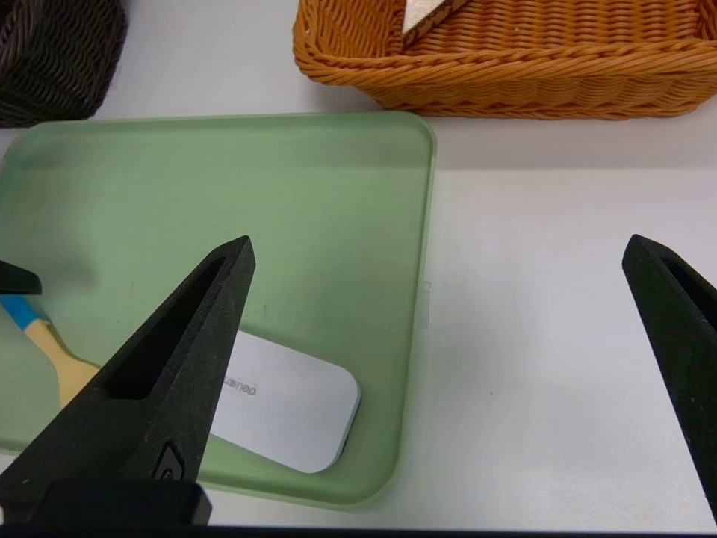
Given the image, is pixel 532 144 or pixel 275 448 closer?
pixel 275 448

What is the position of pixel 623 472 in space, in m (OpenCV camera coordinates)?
(0.143, 0.110, 0.248)

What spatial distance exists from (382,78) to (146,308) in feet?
0.769

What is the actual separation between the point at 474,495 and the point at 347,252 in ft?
0.564

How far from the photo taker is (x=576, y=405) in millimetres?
267

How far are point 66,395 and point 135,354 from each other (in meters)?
0.323

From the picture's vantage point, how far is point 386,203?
13.60 inches

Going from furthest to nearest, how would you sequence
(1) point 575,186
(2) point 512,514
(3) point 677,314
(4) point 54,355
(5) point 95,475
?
(4) point 54,355
(1) point 575,186
(2) point 512,514
(3) point 677,314
(5) point 95,475

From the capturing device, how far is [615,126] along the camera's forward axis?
0.325 meters

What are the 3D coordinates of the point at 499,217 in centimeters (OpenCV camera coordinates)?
(9.6, -3.5, 32.2)

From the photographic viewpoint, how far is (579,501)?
249 millimetres

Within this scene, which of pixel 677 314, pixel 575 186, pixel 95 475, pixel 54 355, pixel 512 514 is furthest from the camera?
pixel 54 355

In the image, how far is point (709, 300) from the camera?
0.086m

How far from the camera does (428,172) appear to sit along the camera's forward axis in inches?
13.62

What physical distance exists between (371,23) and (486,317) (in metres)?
0.242

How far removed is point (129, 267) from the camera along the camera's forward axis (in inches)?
15.11

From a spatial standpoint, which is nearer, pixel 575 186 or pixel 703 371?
pixel 703 371

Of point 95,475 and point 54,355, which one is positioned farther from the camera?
point 54,355

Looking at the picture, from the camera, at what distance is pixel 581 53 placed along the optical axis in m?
0.249

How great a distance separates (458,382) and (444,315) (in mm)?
43

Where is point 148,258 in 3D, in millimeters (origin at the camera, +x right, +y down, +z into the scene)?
(-159, -8, 382)

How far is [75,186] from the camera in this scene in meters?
0.430

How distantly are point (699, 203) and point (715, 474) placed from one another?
0.911ft
